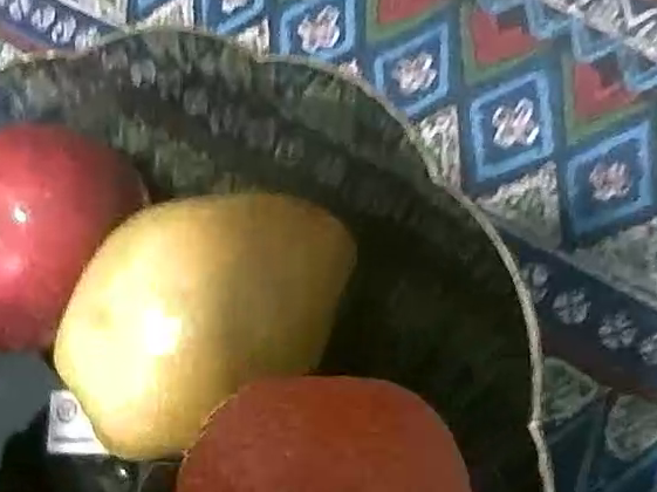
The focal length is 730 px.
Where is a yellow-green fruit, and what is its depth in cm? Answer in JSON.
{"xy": [204, 296], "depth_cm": 15.6}
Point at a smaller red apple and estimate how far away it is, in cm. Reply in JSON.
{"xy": [1, 229], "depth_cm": 17.5}
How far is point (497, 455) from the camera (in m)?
0.152
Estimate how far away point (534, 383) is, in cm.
14.2
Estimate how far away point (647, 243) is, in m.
0.191
